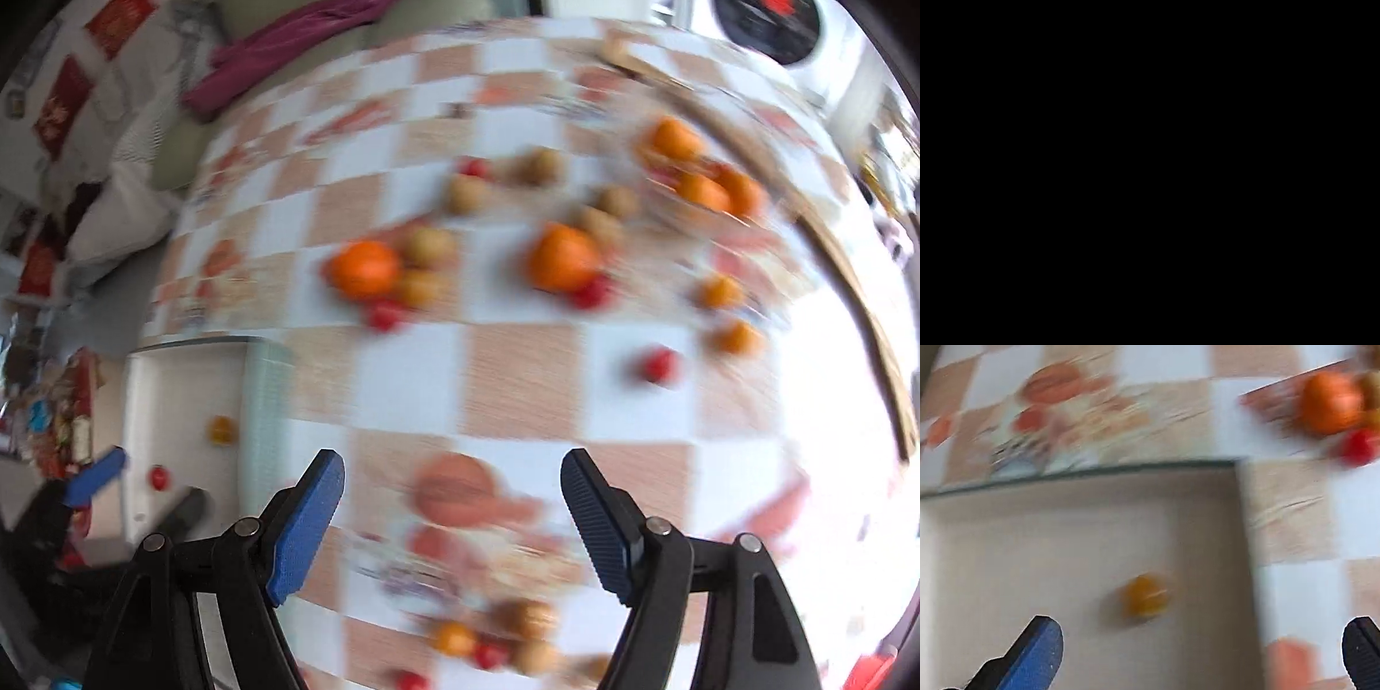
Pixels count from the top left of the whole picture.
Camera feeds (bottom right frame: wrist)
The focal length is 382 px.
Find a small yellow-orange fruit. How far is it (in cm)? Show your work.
Position in the image: (1146, 595)
Endpoints: (1140, 574), (1148, 617)
Size in pixels = √((1148 - 1140)² + (617 - 574)²) = 44 px
Actual size ≈ 2.1 cm
Distance = focal length · actual size / size in pixels = 382 · 2.1 / 44 = 18.2 cm
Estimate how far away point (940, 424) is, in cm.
25.1
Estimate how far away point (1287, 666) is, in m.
0.183
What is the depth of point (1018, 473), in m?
0.229
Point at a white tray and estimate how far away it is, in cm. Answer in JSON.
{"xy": [1012, 543], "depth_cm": 21.0}
